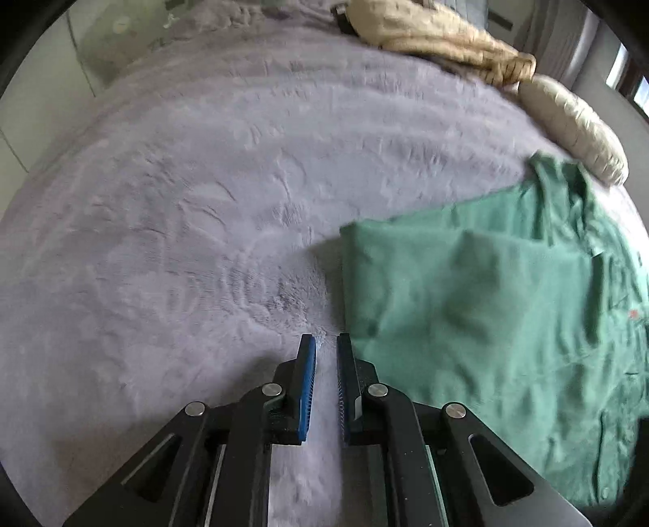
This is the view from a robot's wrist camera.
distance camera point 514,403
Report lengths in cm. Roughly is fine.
10 cm.
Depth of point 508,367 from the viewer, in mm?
107 mm.
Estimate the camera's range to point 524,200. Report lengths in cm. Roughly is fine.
17 cm.
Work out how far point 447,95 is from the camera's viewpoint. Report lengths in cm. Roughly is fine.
28 cm.
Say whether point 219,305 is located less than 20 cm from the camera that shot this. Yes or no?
Yes.
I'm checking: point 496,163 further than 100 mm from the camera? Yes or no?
Yes.
